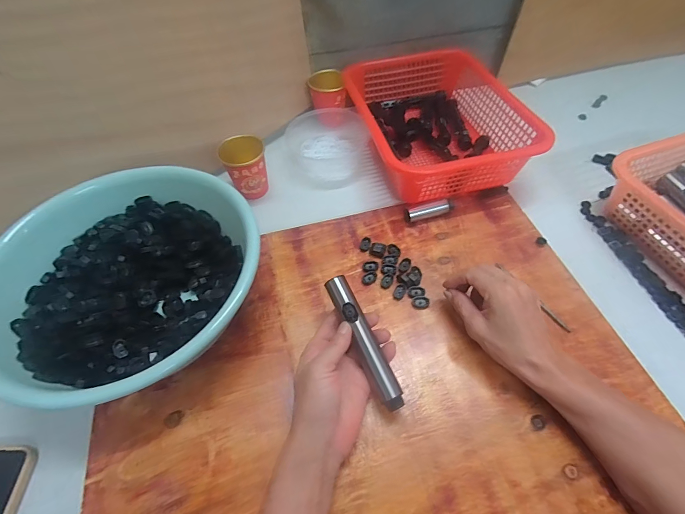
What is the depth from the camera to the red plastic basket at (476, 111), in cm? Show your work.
Edge pixels: (384, 169), (554, 131)
Real size across the view ≈ 30.3 cm
Apparent size = √((554 − 384)² + (169 − 131)²) = 174 px
Focal length ≈ 350 px
Depth = focal length × real size / apparent size = 350 × 30.3 / 174 = 60.9 cm
